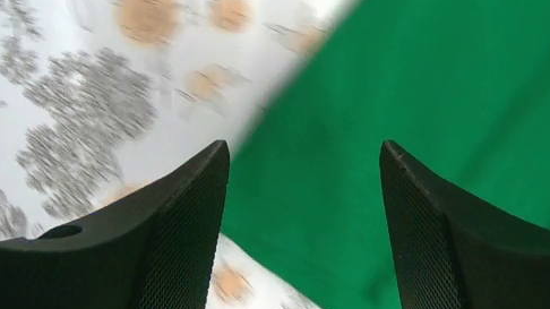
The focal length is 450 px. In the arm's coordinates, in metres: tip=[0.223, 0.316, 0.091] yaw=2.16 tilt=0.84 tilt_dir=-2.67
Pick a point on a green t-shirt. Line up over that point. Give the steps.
Green t-shirt: at (504, 53)
Where the gripper would land: (287, 125)
Gap right in the picture ~ 0.112 m
Gap up in the picture ~ 0.036 m
Picture right, in the arm's axes = (cos(yaw), sin(yaw)) = (cos(2.16), sin(2.16)) = (-0.556, 0.831)
Picture up, in the arm's axes = (-sin(yaw), cos(yaw)) = (-0.831, -0.556)
Move = gap right * picture right + gap up * picture up = 0.112 * (-0.556, 0.831) + 0.036 * (-0.831, -0.556) = (-0.092, 0.073) m
Goal = tip + move = (0.223, 0.316) + (-0.092, 0.073) = (0.131, 0.389) m
Length of the move = sqrt((-0.092)**2 + 0.073**2) = 0.117 m
Lined up before moving (within 0.02 m)? 0.117 >= 0.02, so no
